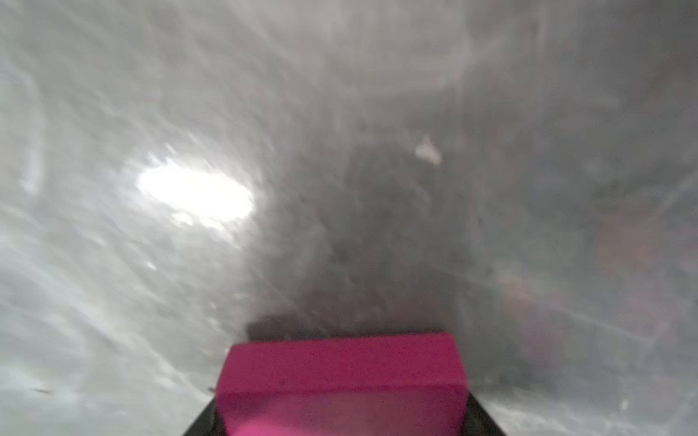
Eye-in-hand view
The camera sees the pink block at pixel x=340, y=364 at a depth of eight centimetres.
From the spot at pixel x=293, y=309 to the pink block at pixel x=340, y=364 it is two centimetres.
From the viewpoint of this photo, the magenta block at pixel x=340, y=398 is seven centimetres away.
